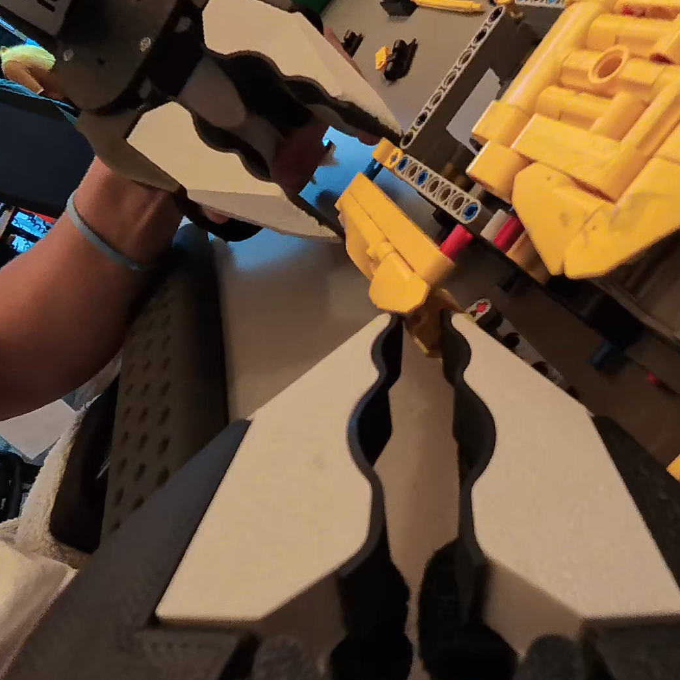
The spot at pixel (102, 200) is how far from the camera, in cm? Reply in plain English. In camera coordinates, the spot at pixel (102, 200) has a depth of 37.1 centimetres.
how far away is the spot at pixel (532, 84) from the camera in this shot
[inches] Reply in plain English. Along the camera's viewing axis, the spot at pixel (532, 84) is 4.2 inches out.
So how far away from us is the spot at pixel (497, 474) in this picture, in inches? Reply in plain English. In camera coordinates, the spot at pixel (497, 474) has a depth of 3.1 inches.
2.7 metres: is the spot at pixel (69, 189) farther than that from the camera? no
